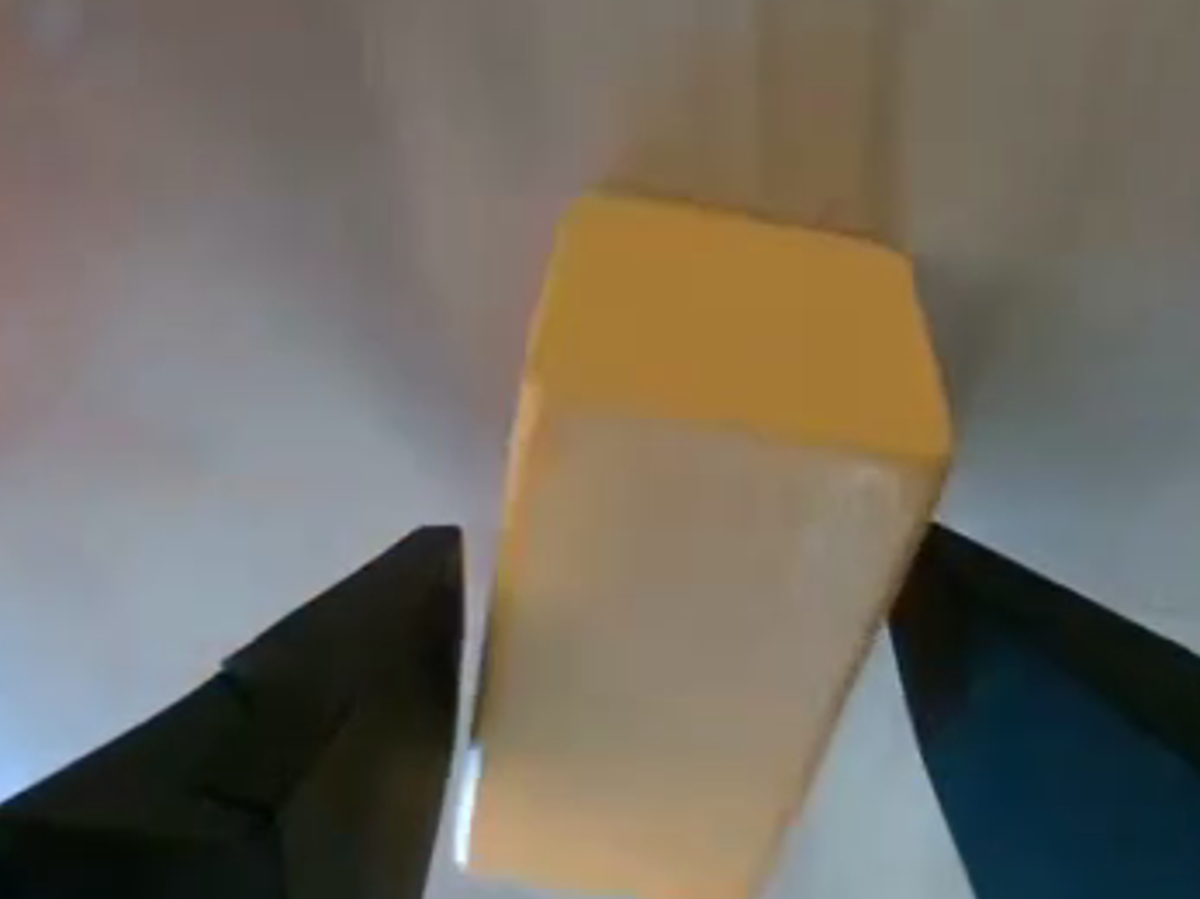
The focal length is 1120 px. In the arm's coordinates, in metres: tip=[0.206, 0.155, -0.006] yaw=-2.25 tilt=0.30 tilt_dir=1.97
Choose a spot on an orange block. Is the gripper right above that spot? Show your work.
Orange block: at (707, 586)
Where the gripper would land: (692, 582)
Offset right in the image: about 0.002 m
Offset up in the image: about 0.018 m
Image right, in the arm's axes = (cos(yaw), sin(yaw)) = (cos(-2.25), sin(-2.25)) = (-0.628, -0.778)
Image up, in the arm's axes = (-sin(yaw), cos(yaw)) = (0.778, -0.628)
Move = offset right * image right + offset up * image up = 0.002 * (-0.628, -0.778) + 0.018 * (0.778, -0.628) = (0.013, -0.013) m
Goal = tip + move = (0.206, 0.155) + (0.013, -0.013) = (0.219, 0.142) m
Distance to move = sqrt(0.013^2 + (-0.013)^2) = 0.018 m
Lined up (within 0.02 m)? 0.018 < 0.02, so yes
